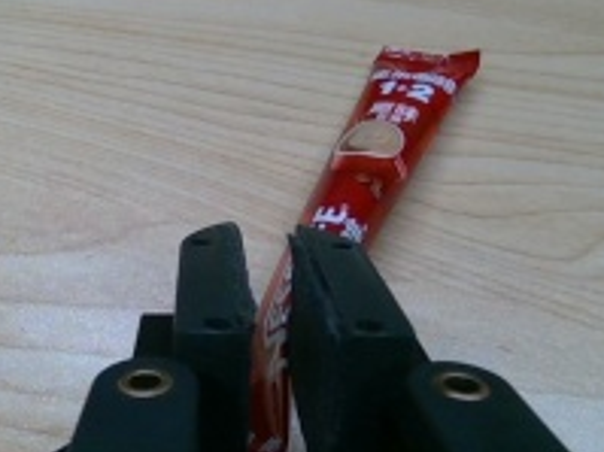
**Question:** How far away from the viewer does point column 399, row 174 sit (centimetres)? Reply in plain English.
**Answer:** From the lens, point column 399, row 174 is about 15.0 cm away.

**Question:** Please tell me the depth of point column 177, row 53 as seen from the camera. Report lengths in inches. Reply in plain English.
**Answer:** Along the camera's viewing axis, point column 177, row 53 is 7.5 in out.

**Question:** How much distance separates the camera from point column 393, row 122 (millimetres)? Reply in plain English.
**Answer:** Seen from the camera, point column 393, row 122 lies at a depth of 160 mm.

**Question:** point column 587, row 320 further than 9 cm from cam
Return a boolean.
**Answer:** true

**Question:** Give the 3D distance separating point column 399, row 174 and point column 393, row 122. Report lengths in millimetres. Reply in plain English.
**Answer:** A string stretched from point column 399, row 174 to point column 393, row 122 would measure 16 mm.

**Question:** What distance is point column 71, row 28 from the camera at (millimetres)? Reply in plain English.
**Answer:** The range from the camera to point column 71, row 28 is 198 mm.

